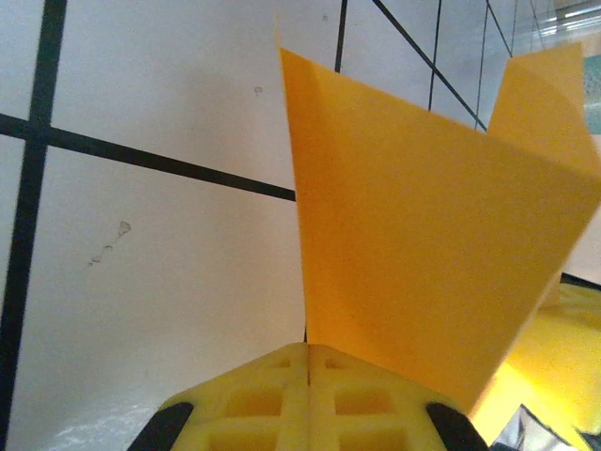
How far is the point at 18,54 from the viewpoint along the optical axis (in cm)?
7.3

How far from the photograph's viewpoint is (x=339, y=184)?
101 mm

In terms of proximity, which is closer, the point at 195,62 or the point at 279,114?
the point at 195,62

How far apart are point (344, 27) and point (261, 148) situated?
7.3 centimetres

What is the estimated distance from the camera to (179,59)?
99 mm

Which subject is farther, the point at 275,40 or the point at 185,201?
the point at 275,40

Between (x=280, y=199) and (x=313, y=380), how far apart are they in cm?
7.4

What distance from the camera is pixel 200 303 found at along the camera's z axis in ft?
0.360

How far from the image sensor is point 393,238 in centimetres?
9.6

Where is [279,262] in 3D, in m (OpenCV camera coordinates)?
(-0.007, 0.013, 0.135)

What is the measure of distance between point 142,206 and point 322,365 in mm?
59

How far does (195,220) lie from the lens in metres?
0.107

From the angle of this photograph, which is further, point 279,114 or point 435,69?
point 435,69

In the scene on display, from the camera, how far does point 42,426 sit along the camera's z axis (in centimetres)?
8.0

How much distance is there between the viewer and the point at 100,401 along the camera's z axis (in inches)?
3.52

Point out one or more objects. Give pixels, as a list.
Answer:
- paper (423, 244)

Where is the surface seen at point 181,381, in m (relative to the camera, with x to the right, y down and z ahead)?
(-0.034, 0.044, 0.107)
